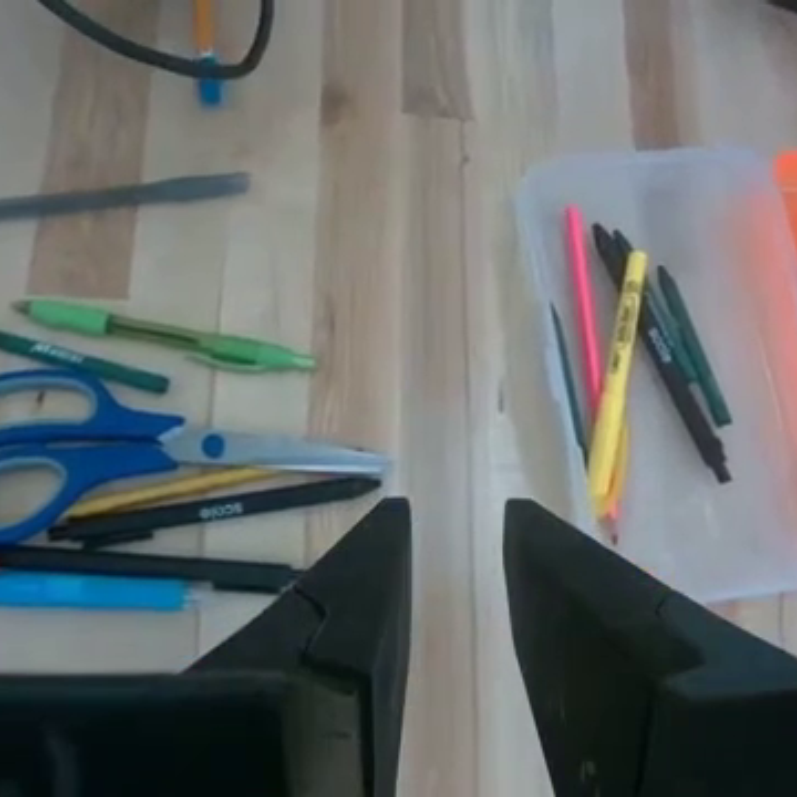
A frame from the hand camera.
How far is the grey pencil at [83, 202] beyond where the jaws currently end, along the gripper axis? Round it. Reply in plain English.
It's 26 centimeters.
How far forward along the approach axis does the supply box at [676, 377] sit relative to the gripper's fingertips? Round it. Reply in plain English.
24 centimeters in the pointing direction.
Whether the grey pencil at [83, 202] is to the gripper's right.
no
For alignment with the supply box at [676, 377], is a rightward move of the end effector required?
yes
Check the wrist cam and decide if the hand goes up or down to aim at the grey pencil at [83, 202]. Reply in plain English.
Up, as the camera sees it.
